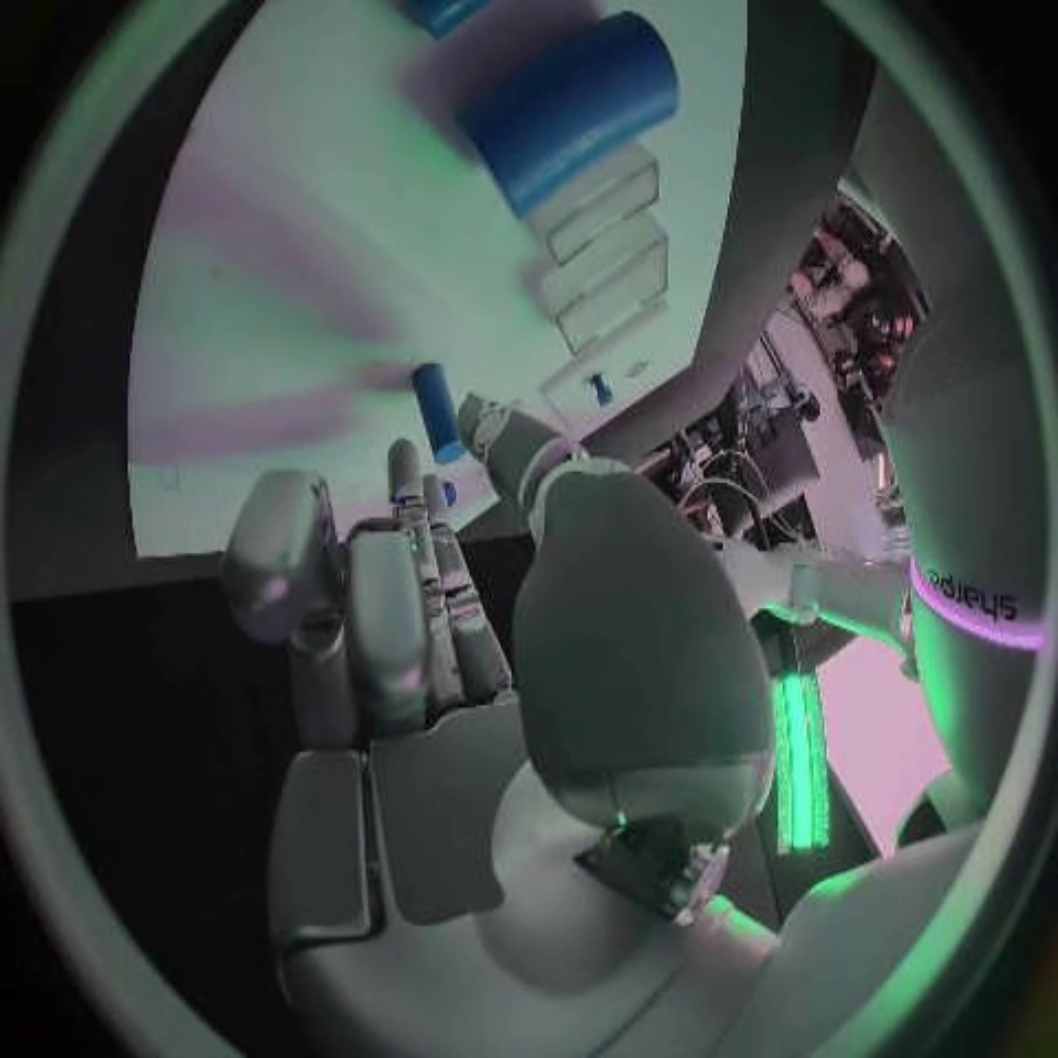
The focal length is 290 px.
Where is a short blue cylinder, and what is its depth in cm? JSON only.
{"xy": [435, 402], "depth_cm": 12.8}
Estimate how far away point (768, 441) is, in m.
1.16
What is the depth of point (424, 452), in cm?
21.4
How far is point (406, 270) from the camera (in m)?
0.10
